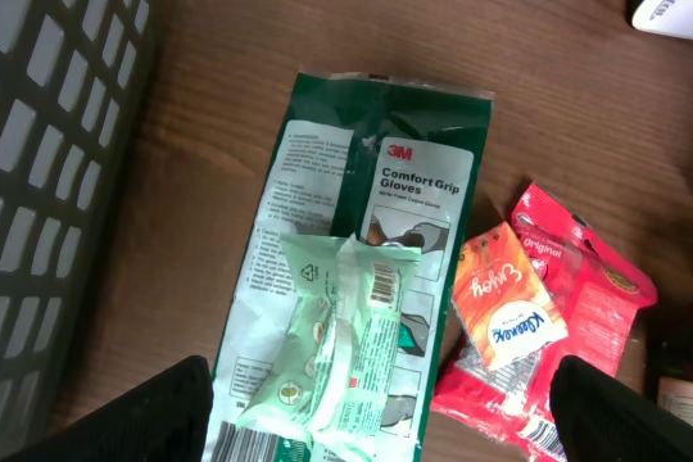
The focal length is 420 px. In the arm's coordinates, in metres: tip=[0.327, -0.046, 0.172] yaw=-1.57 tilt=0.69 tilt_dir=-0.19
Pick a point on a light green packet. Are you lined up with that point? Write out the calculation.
Light green packet: pixel (318, 402)
Spot straight below the gripper: (336, 348)
Gap right in the image: about -0.009 m
Gap up in the image: about -0.028 m
Image right, in the arm's axes = (cos(yaw), sin(yaw)) = (cos(-1.57), sin(-1.57)) = (0.001, -1.000)
Image up, in the arm's axes = (-sin(yaw), cos(yaw)) = (1.000, 0.001)
Move = gap right * image right + gap up * image up = -0.009 * (0.001, -1.000) + (-0.028) * (1.000, 0.001) = (-0.028, 0.009) m
Goal = tip + move = (0.327, -0.046) + (-0.028, 0.009) = (0.299, -0.037) m
Length of the move = sqrt((-0.028)^2 + 0.009^2) = 0.029 m
Lined up (within 0.02 m)? 0.029 >= 0.02, so no
